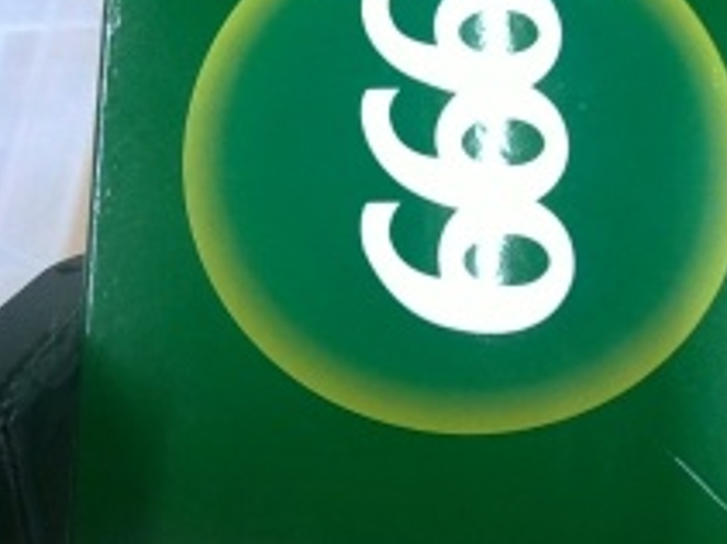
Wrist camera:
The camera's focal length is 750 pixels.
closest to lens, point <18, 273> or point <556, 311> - point <556, 311>
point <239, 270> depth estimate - 79 millimetres
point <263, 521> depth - 73 millimetres
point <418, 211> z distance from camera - 78 millimetres
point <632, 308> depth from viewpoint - 76 millimetres
